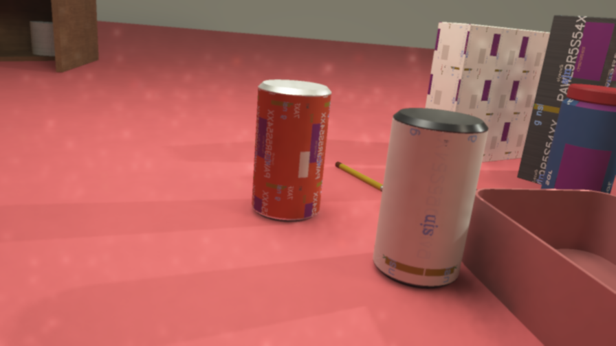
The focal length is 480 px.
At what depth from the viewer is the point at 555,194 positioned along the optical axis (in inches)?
16.25

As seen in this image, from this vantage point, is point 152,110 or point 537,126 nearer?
point 537,126

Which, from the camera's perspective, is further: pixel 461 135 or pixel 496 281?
pixel 496 281

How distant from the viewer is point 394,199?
1.122ft

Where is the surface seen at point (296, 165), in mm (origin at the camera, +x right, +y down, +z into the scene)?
(-10, -7, 424)

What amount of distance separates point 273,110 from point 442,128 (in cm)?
15.6

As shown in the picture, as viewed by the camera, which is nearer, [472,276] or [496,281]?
[496,281]

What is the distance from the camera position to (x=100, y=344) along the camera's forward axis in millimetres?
264

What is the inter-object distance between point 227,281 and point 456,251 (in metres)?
0.163

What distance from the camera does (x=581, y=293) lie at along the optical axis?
0.269 m

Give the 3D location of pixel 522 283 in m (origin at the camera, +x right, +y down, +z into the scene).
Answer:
(0.142, 0.073, 0.320)

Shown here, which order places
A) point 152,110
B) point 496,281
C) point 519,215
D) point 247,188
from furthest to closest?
point 152,110 > point 247,188 > point 519,215 > point 496,281

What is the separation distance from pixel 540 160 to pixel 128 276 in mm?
523

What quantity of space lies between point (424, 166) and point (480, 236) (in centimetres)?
9.0

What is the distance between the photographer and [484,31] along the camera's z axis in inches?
24.92

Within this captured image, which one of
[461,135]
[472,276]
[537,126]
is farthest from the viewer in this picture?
[537,126]

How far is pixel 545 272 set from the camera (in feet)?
0.979

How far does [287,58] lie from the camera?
2.219 metres

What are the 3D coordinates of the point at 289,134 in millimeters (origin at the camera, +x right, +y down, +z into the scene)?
(-16, -33, 415)

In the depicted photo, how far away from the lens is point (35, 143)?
0.612 meters

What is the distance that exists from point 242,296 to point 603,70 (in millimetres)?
496

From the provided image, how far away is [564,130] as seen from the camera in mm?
536

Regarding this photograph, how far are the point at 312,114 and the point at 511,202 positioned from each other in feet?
0.602
